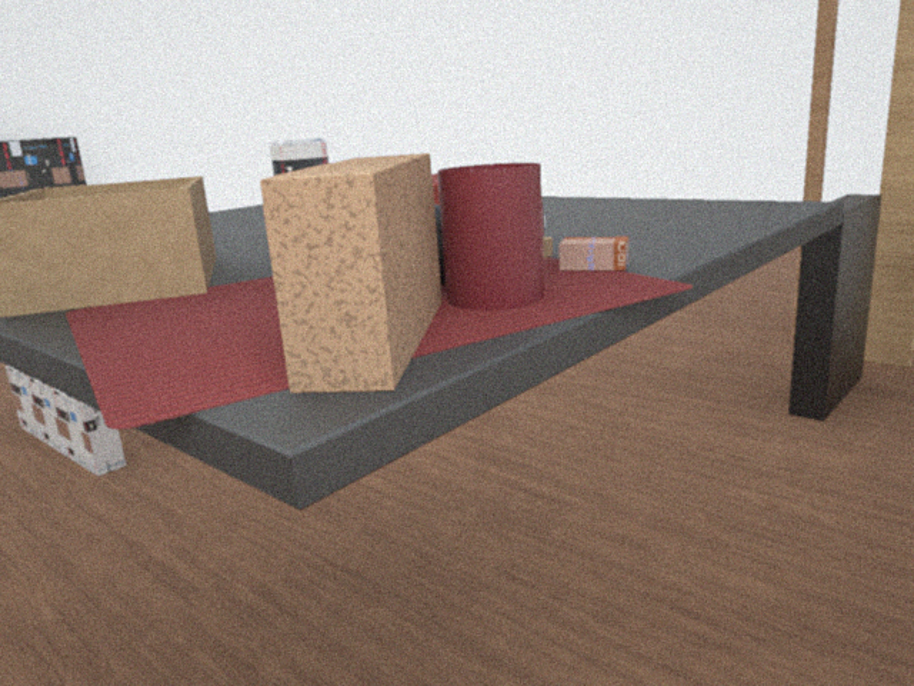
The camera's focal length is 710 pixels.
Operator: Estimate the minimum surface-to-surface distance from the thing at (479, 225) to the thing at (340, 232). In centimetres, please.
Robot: 0.4
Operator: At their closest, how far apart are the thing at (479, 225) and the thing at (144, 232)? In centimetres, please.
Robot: 22.7
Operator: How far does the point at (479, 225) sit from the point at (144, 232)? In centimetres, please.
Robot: 30.1
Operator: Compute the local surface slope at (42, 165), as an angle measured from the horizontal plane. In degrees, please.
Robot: 90
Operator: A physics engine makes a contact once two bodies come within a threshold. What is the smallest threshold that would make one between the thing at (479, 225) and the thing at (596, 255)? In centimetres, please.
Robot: 4.1
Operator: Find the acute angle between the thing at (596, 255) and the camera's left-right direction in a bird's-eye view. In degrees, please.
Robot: 18
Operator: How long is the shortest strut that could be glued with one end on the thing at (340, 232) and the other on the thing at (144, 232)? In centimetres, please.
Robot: 17.7
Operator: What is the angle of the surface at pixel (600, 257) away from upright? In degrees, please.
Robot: 0
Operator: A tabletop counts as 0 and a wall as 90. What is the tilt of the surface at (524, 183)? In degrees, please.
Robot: 90
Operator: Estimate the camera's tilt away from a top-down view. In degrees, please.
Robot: 73
